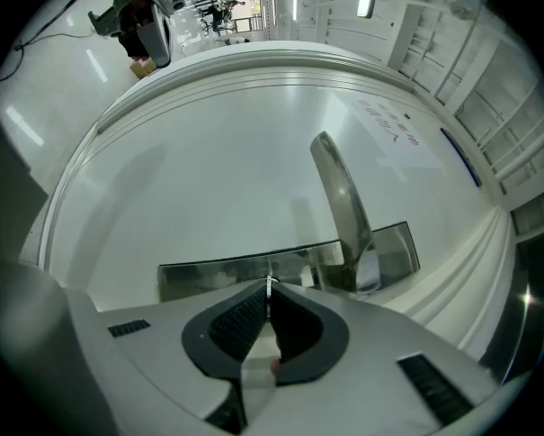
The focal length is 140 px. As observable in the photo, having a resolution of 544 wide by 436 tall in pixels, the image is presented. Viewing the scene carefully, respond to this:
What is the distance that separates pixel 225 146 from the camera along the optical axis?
201 mm

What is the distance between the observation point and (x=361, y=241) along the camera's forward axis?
0.076 metres

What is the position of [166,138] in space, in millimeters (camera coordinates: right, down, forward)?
(-230, -171, 225)

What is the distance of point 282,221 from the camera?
153 millimetres

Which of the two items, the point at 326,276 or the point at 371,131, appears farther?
the point at 371,131

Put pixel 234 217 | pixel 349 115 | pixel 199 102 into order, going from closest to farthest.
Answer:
pixel 234 217 → pixel 349 115 → pixel 199 102

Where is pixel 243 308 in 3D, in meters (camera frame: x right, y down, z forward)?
(-0.017, 0.052, 0.069)

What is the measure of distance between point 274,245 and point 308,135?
189mm

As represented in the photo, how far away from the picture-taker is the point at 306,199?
0.162 meters

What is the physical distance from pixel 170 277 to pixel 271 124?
28.0cm

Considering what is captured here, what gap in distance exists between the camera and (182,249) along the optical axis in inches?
5.69

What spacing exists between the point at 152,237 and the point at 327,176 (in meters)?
0.222

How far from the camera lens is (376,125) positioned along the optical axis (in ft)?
0.729

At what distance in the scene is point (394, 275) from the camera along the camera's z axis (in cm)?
12.1

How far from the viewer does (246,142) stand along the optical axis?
20.1cm

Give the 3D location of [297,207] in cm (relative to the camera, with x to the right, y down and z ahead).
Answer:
(3.0, -1.2, 15.9)

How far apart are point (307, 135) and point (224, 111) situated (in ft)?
0.643

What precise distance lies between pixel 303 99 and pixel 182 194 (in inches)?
12.98

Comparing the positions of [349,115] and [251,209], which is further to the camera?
[349,115]

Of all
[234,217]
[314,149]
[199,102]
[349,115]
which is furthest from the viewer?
[199,102]

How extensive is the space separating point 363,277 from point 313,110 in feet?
1.032

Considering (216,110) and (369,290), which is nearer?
(369,290)

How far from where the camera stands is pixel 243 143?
20.1 cm
